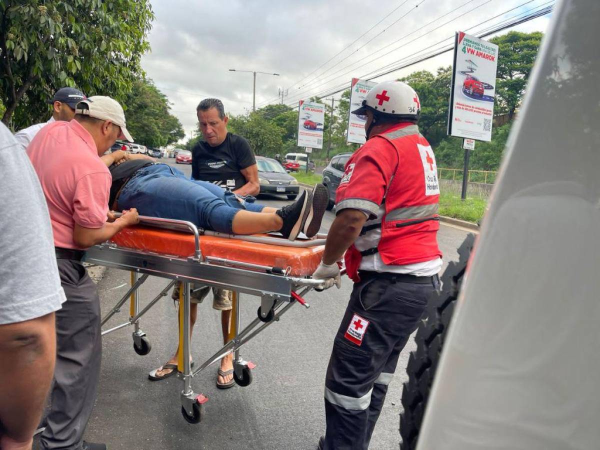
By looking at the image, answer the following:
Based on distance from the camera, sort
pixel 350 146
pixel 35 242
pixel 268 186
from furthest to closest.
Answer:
pixel 350 146, pixel 268 186, pixel 35 242

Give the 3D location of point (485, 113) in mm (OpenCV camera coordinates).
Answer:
(5679, -3416, 13961)

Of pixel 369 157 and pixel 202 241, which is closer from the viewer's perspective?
pixel 369 157

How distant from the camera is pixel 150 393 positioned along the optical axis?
319 cm

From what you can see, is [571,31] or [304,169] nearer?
[571,31]

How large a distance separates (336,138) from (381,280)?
51.0m

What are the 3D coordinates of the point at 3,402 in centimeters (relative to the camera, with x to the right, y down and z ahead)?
(-74, 44, 114)

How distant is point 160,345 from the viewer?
3.98m

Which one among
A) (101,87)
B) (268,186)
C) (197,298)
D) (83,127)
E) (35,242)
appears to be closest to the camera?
(35,242)

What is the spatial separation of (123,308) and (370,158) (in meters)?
3.90

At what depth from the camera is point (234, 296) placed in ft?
10.1

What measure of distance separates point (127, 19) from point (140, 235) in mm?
4759

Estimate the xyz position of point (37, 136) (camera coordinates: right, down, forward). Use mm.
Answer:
(-1308, -440, 2277)

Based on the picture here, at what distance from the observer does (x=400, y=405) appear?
315cm

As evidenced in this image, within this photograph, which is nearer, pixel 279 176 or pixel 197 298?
pixel 197 298

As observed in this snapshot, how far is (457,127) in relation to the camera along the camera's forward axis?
13.6 meters

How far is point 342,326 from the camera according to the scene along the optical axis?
218 cm

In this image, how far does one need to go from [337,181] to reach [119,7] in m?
8.38

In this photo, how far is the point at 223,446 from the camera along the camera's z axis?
265cm

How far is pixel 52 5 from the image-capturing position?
464 centimetres

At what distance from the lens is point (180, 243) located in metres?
2.51

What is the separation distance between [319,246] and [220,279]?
56 centimetres

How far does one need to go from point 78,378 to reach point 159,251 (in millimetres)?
757
